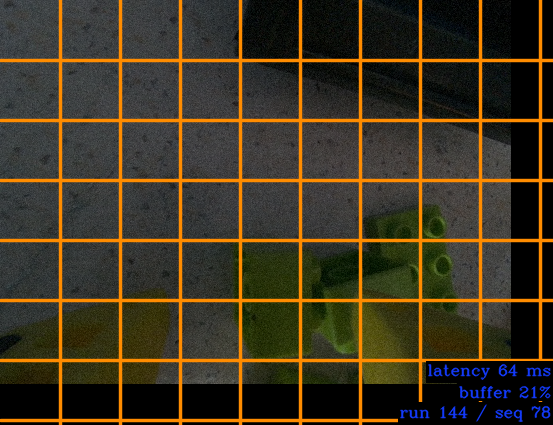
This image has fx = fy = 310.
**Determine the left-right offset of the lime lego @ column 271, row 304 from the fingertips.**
right by 0.4 cm

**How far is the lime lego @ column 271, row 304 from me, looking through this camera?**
9.1 cm

